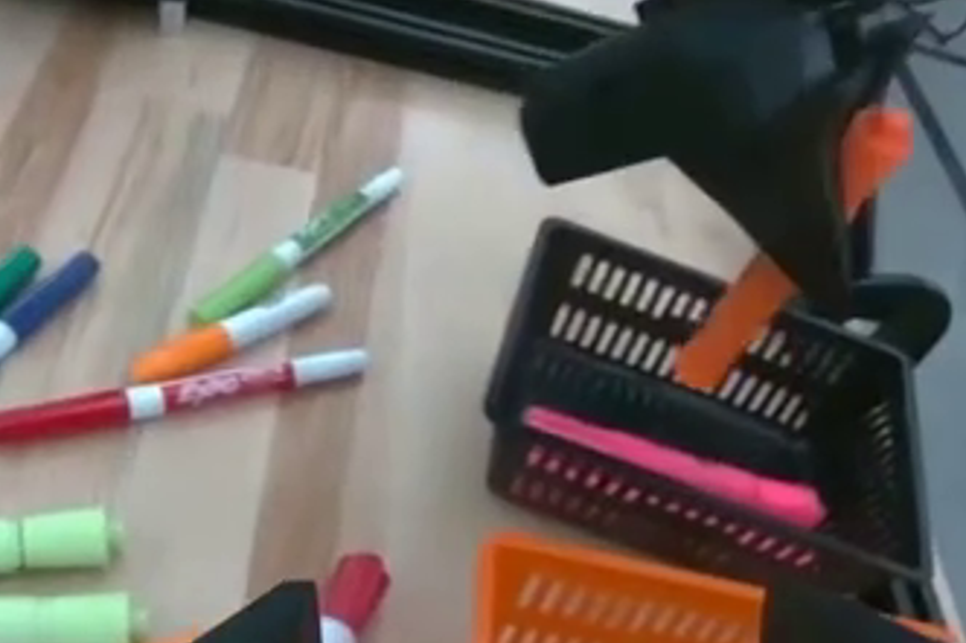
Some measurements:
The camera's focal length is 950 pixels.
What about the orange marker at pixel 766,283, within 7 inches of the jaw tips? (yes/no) No.
